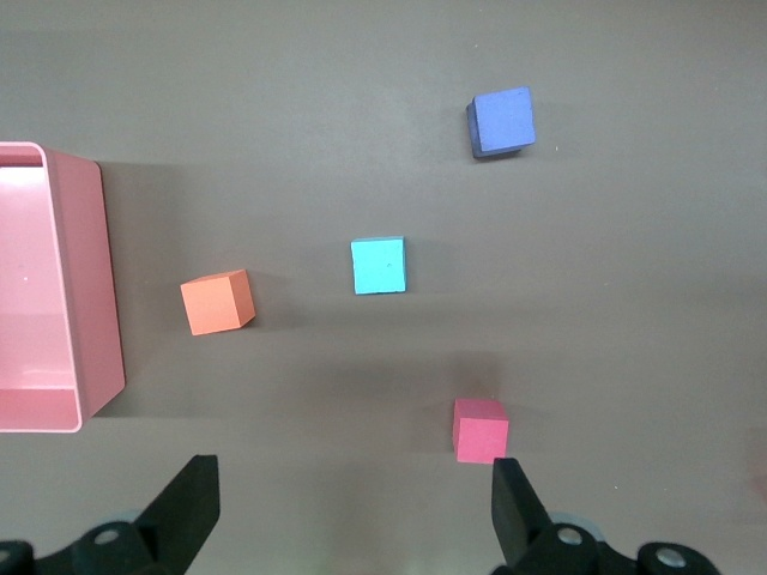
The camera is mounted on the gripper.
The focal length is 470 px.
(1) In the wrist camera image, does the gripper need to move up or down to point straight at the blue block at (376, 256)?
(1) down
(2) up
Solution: 2
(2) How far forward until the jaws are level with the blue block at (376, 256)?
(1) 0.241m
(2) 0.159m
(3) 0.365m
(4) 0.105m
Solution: 3
